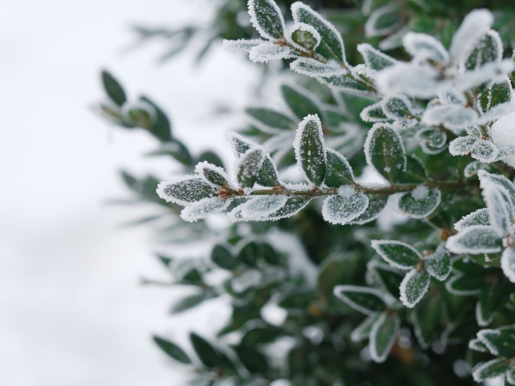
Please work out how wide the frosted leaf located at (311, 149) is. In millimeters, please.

8 mm

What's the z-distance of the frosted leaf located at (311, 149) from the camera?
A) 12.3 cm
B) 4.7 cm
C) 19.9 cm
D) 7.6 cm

C)

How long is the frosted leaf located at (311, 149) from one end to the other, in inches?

0.7 in

